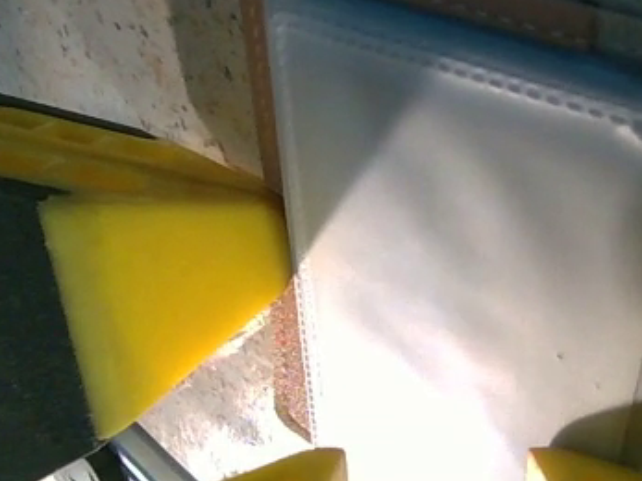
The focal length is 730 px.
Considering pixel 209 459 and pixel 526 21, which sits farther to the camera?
pixel 209 459

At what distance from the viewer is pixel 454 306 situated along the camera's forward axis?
9.0 centimetres

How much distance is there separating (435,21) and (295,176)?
32 millimetres

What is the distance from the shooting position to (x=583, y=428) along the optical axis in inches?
3.26

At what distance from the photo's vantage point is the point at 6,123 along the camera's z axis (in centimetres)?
13.0

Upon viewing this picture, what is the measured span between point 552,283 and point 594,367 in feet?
0.035

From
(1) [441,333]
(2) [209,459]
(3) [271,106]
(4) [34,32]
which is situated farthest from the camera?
(2) [209,459]

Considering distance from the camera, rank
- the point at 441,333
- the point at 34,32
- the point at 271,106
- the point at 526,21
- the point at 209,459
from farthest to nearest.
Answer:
the point at 209,459 → the point at 34,32 → the point at 271,106 → the point at 441,333 → the point at 526,21

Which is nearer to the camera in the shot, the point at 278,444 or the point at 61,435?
the point at 61,435

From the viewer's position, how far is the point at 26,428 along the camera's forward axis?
105mm

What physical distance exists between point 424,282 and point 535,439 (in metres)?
0.025

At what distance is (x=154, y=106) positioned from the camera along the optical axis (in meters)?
0.153

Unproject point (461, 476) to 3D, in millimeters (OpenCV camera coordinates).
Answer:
(21, 35, 107)

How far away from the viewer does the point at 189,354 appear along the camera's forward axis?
0.365 ft

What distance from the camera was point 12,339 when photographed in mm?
101

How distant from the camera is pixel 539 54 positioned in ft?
0.227

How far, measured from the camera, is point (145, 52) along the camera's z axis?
0.145 m

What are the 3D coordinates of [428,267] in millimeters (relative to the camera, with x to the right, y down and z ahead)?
(14, 3, 90)

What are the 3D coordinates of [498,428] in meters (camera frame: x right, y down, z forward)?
(0.024, 0.025, 0.095)

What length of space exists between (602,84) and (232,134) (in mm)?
82

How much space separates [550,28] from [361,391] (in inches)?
2.60

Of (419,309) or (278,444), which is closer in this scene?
(419,309)

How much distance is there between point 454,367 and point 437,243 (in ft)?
0.063
